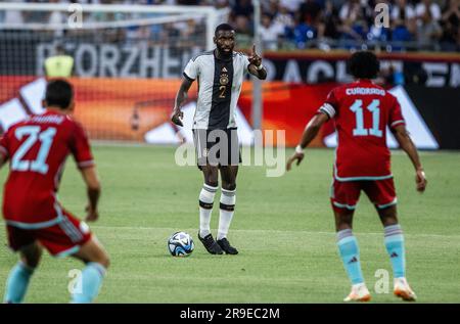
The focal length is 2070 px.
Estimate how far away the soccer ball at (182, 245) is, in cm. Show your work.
Edge pixels: (167, 243), (194, 243)
True size ≈ 29.2 cm
Apparent size = 194 - 167 = 27 px
Distance = focal length × true size / apparent size = 2070 × 29.2 / 27 = 2238.7 cm
